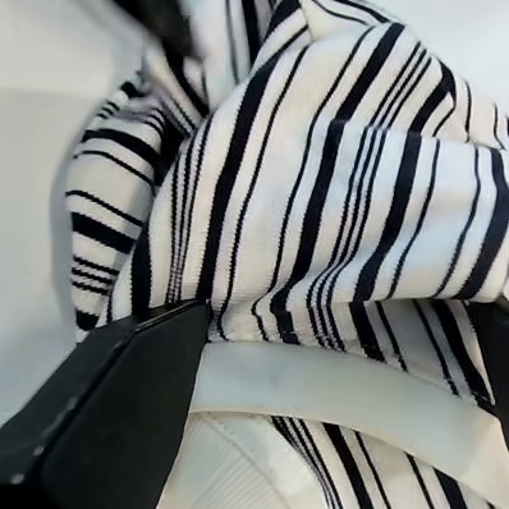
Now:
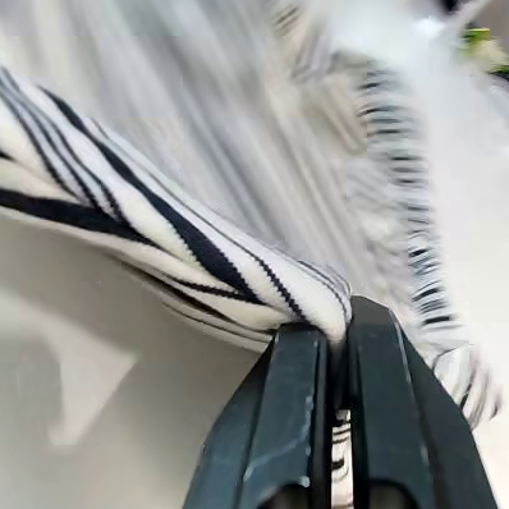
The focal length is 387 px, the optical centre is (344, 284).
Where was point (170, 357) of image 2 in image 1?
out of view
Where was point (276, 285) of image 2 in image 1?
moved
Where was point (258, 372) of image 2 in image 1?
on the gripper
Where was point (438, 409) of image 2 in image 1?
on the gripper
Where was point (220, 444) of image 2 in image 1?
on the gripper
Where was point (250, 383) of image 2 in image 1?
on the gripper
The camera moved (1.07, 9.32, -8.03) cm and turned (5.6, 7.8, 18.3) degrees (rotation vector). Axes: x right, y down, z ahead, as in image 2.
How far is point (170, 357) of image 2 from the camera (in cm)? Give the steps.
Match in image 1: out of view, so can't triangulate
Depth ≈ 12.0 cm
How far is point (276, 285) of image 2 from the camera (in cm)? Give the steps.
Match in image 1: it moved, so can't triangulate
Depth ≈ 7.7 cm
